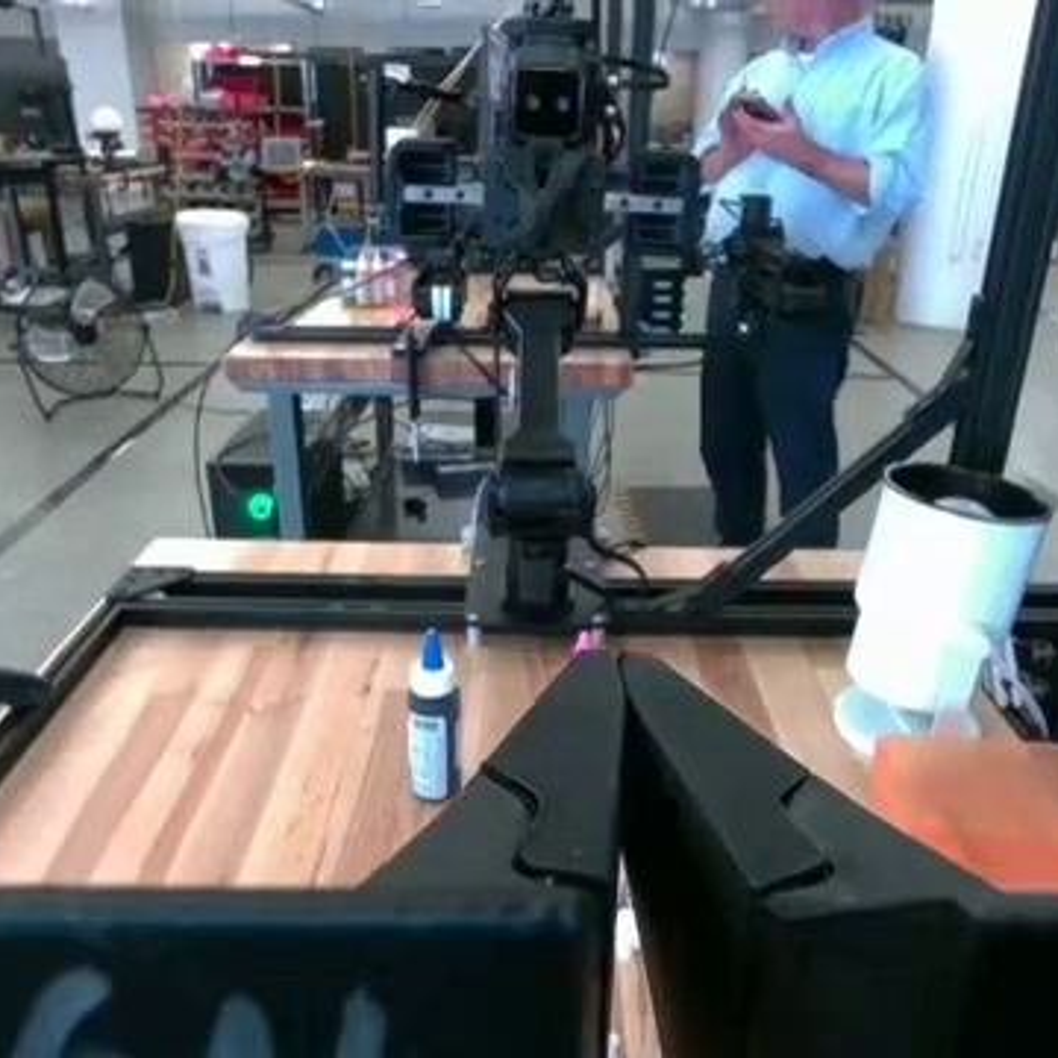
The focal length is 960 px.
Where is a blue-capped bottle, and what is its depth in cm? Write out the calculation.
Location: (433, 674)
Opposite edges: (434, 633), (434, 800)
Size in pixels = 800 − 633 = 167 px
Actual size ≈ 11.1 cm
Depth = focal length × actual size ÷ size in pixels = 960 × 11.1 ÷ 167 = 63.8 cm
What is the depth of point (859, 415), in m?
3.550
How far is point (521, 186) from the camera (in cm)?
54.2
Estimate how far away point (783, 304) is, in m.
1.930
